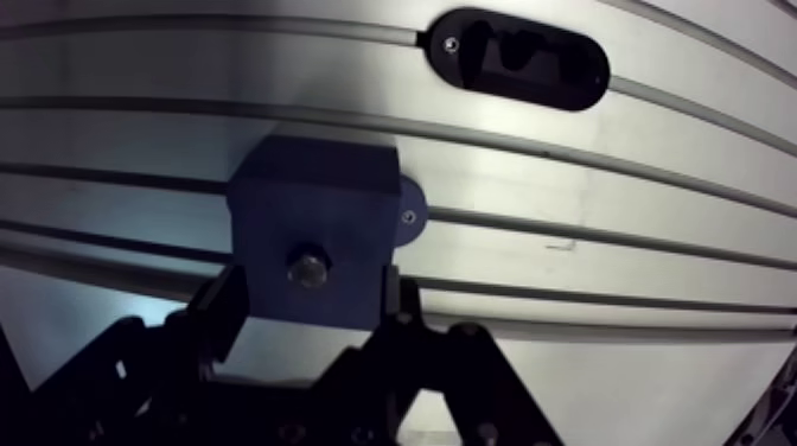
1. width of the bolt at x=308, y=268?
1.6 centimeters
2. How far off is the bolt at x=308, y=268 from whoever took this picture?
19.7 centimeters
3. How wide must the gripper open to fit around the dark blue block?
7.2 centimeters
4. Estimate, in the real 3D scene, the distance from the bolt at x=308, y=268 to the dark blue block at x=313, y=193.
3.3 centimeters
